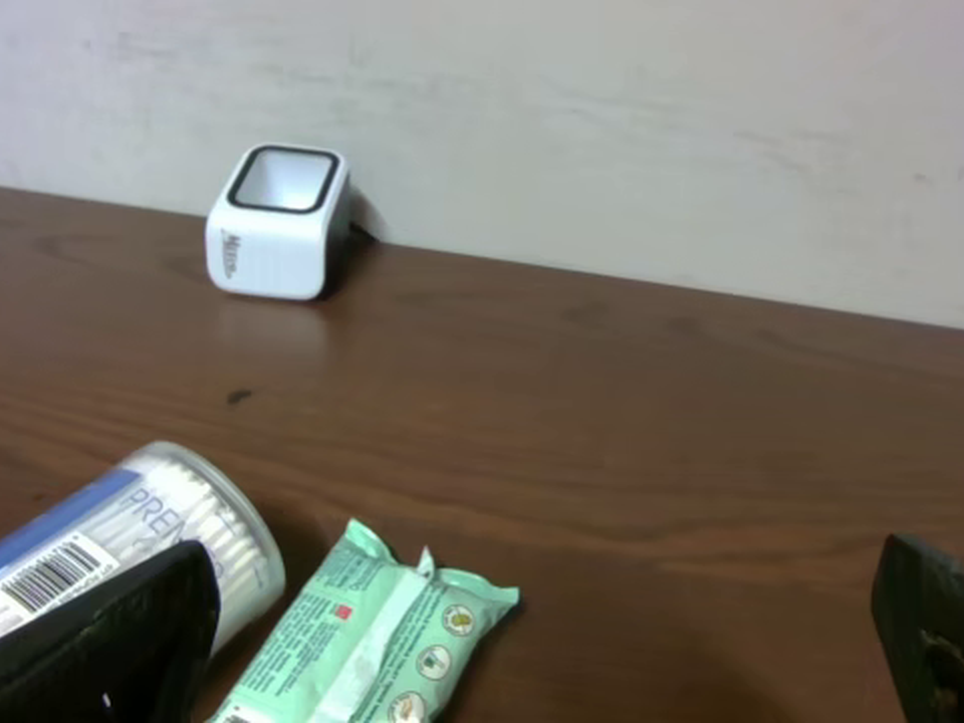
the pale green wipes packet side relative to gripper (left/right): Left
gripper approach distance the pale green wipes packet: 8.9 centimetres
